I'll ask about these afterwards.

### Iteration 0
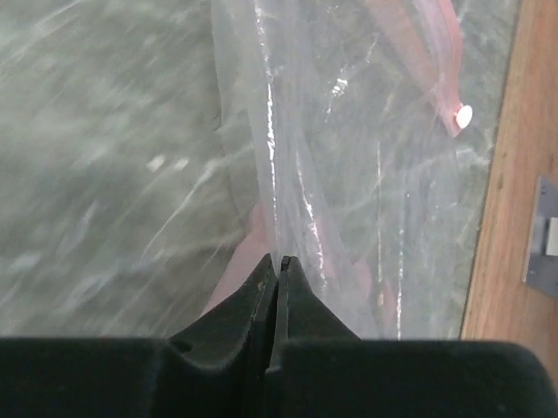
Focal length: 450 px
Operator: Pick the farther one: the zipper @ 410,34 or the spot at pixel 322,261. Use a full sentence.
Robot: Given the zipper @ 410,34 and the spot at pixel 322,261, the farther one from the lens is the zipper @ 410,34.

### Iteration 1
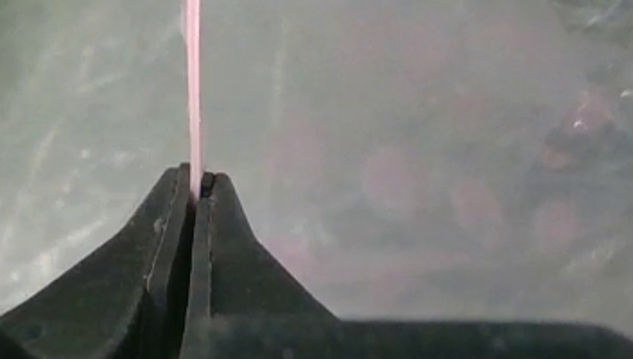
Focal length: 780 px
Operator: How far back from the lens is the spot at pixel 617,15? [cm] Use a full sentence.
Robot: From the viewpoint of this photo, the spot at pixel 617,15 is 40.2 cm away.
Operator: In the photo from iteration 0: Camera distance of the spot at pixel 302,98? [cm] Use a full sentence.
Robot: The camera is separated from the spot at pixel 302,98 by 22.1 cm.
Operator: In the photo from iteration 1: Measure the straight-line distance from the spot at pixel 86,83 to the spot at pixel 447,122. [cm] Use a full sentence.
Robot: Taking depth into account, the spot at pixel 86,83 and the spot at pixel 447,122 are 19.3 cm apart.
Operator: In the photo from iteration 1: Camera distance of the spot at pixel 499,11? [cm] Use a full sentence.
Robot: Relative to the camera, the spot at pixel 499,11 sits at a depth of 39.6 cm.
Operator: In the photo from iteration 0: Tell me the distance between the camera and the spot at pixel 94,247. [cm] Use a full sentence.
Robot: The spot at pixel 94,247 has a depth from the camera of 16.0 cm.
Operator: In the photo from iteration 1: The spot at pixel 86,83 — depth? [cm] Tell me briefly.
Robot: The spot at pixel 86,83 sits 41.5 cm from the camera.
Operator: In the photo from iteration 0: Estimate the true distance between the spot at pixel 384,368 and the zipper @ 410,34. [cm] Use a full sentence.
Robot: The straight-line distance between the spot at pixel 384,368 and the zipper @ 410,34 is 28.4 cm.
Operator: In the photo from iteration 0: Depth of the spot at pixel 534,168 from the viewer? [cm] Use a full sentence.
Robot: From the lens, the spot at pixel 534,168 is about 39.0 cm away.
